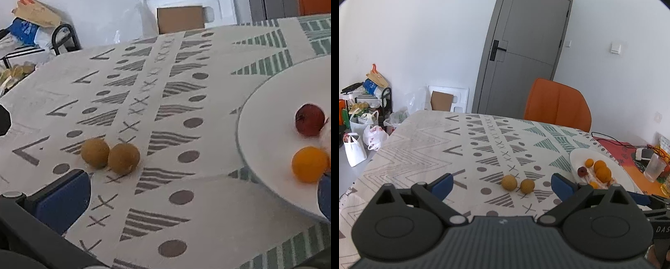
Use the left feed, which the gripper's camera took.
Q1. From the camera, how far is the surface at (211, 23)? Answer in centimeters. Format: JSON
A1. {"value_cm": 171.0}

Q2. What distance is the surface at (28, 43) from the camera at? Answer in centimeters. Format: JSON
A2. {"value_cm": 181.1}

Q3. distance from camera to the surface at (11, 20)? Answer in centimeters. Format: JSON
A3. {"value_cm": 201.8}

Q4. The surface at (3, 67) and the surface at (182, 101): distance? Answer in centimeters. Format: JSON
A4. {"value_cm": 200.8}

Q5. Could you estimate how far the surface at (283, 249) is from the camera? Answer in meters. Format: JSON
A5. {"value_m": 0.200}

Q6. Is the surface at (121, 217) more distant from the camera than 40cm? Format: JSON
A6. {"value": false}

